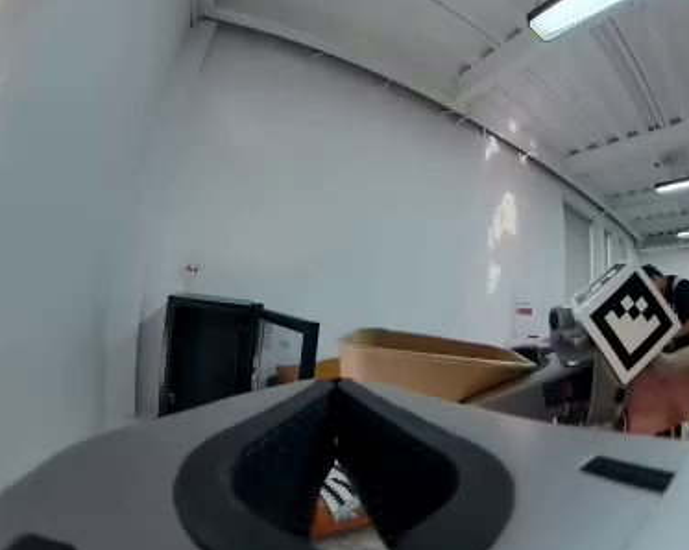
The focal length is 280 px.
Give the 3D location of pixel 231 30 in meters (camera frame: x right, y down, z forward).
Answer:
(-0.754, -1.658, 1.388)

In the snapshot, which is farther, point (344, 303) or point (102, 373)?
point (344, 303)

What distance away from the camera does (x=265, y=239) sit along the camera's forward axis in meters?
1.509

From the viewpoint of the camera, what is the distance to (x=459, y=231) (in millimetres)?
2170

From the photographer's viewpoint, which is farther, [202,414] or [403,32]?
[403,32]

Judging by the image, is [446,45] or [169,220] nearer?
[169,220]

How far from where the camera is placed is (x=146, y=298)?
123.6 centimetres

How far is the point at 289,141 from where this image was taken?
1574 millimetres

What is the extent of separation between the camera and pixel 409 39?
1601mm

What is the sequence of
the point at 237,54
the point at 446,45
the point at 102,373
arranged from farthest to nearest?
the point at 446,45 > the point at 237,54 > the point at 102,373

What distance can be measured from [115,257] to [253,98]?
1.224 m

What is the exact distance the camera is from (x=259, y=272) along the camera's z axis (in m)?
1.495

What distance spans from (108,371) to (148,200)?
893 millimetres

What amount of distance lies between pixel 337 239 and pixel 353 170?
0.486 metres

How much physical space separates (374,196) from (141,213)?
1405 millimetres

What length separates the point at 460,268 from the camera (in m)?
2.165

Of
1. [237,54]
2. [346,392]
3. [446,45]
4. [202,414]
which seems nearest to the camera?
[202,414]

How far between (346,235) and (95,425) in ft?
5.566

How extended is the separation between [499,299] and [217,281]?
2.311 metres

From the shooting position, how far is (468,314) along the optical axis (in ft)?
7.195

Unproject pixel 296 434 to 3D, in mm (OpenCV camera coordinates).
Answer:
(-14, 49, 79)

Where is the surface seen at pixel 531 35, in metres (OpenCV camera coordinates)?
(1.277, -1.540, 1.274)

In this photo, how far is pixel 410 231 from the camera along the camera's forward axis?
195.3 cm
